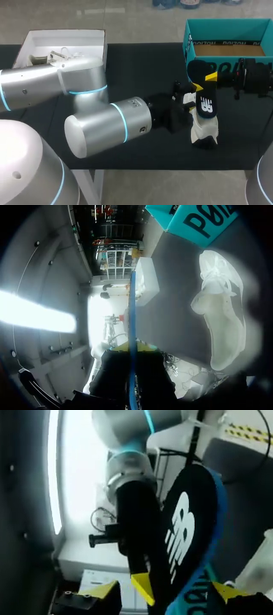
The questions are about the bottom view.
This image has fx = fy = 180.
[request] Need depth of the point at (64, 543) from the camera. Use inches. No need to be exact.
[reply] ~154 in
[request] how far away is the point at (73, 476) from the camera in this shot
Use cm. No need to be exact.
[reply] ~319 cm
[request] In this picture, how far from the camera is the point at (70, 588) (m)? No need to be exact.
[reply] ~3.76 m
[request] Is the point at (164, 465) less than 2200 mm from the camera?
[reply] No
